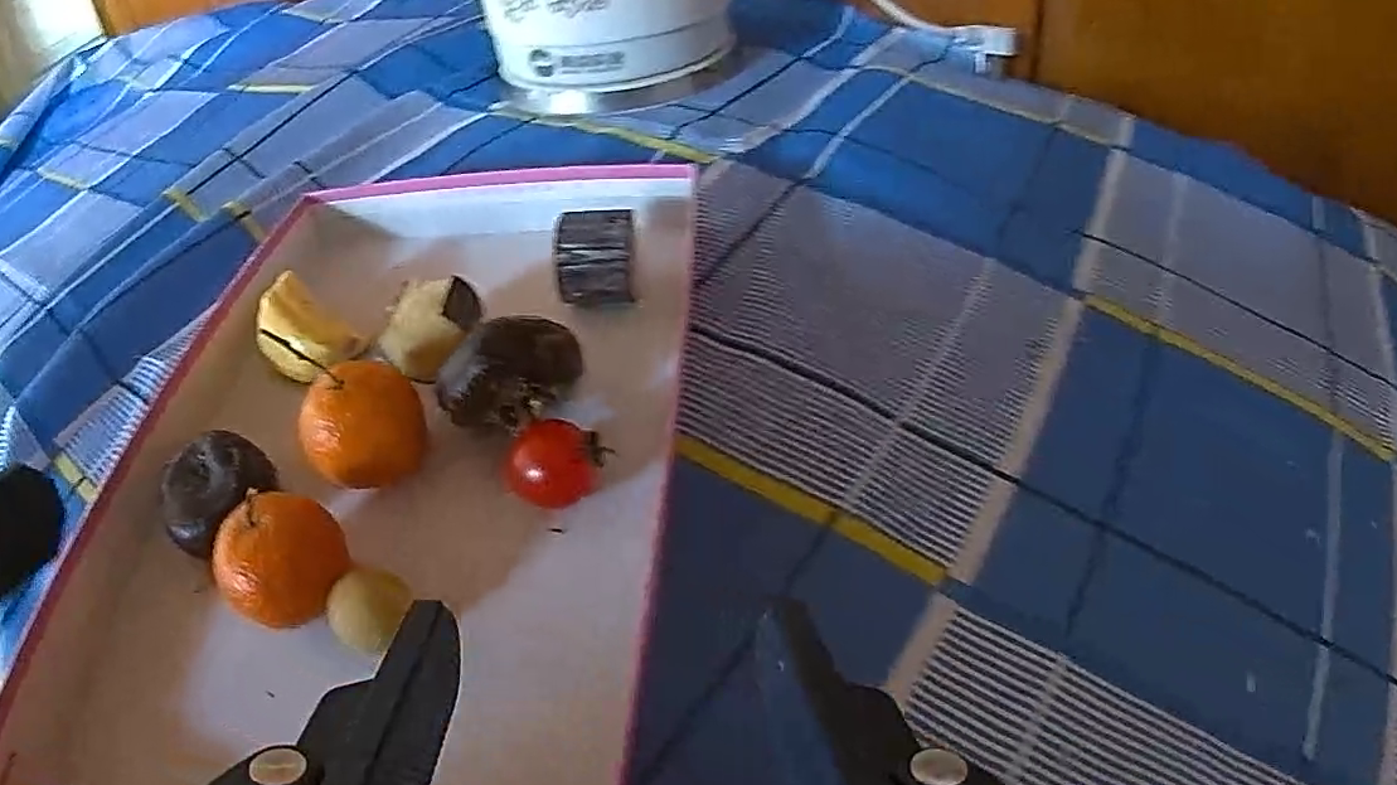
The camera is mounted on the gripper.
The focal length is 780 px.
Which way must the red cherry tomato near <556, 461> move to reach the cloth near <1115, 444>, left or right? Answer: right
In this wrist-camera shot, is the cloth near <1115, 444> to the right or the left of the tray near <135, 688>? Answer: right
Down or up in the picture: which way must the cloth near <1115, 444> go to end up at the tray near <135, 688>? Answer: down
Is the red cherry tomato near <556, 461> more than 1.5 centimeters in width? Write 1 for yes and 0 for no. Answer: 1
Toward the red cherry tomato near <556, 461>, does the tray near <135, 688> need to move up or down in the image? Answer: up
